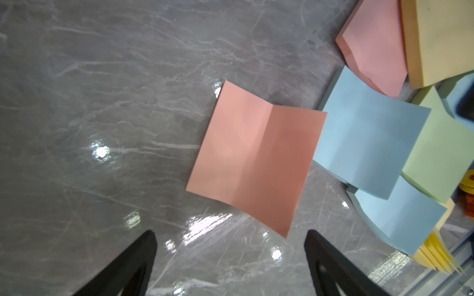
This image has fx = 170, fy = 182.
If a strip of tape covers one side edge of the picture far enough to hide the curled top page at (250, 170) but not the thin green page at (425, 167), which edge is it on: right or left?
Left
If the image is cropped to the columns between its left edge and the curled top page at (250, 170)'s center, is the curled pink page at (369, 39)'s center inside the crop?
No
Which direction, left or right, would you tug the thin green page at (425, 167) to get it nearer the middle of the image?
Left
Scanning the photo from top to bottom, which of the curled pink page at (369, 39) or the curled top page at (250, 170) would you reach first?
The curled pink page
